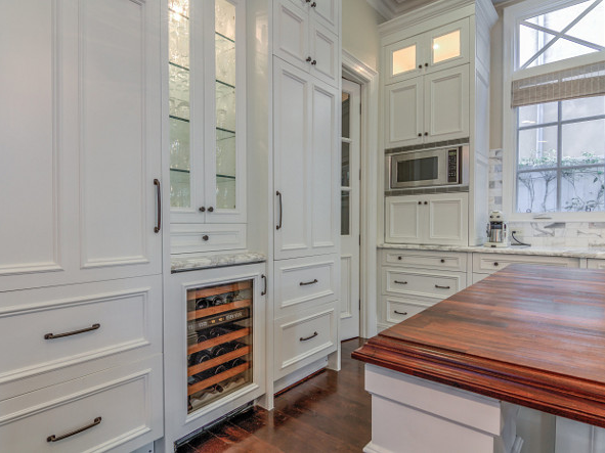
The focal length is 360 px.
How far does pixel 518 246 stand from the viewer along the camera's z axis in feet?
10.1

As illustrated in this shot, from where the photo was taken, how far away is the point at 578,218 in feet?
10.1

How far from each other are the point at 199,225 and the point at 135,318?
587mm

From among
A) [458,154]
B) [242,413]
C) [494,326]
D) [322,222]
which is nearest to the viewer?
[494,326]

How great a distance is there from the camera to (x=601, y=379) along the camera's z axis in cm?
47

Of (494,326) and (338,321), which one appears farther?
(338,321)

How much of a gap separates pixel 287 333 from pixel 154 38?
1705mm

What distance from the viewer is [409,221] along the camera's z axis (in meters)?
3.36

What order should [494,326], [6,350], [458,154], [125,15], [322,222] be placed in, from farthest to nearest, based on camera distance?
1. [458,154]
2. [322,222]
3. [125,15]
4. [6,350]
5. [494,326]

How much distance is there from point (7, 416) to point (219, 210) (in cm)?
121

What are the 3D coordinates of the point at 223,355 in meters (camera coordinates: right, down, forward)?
(-0.42, 0.69, 1.91)

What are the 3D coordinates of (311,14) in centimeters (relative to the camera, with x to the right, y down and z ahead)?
(6, -137, 232)

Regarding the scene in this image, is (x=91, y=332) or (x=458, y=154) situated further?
(x=458, y=154)

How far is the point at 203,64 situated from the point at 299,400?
2.03 metres

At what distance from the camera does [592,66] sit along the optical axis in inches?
118

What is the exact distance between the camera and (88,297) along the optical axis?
1331 mm

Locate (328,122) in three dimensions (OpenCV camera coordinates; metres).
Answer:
(0.18, -0.73, 2.52)

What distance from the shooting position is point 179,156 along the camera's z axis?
181 cm

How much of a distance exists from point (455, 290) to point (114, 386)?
2.60 metres

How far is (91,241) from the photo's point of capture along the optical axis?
1341 millimetres

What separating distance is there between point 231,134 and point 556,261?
2433 mm

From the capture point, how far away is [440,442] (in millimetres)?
545

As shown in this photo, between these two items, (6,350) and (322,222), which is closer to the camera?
(6,350)
